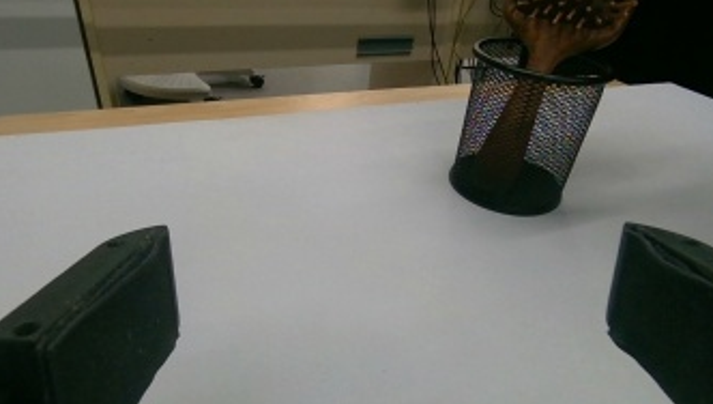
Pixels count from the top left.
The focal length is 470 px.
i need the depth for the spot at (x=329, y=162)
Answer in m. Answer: About 0.367 m from the camera.
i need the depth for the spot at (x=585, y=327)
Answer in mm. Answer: Somewhere near 239 mm.
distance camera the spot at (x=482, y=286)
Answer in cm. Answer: The depth is 25.9 cm.
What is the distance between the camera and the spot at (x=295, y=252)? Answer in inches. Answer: Roughly 10.6 in from the viewpoint.
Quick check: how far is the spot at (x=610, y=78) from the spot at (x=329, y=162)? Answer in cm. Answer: My estimate is 19.8 cm.
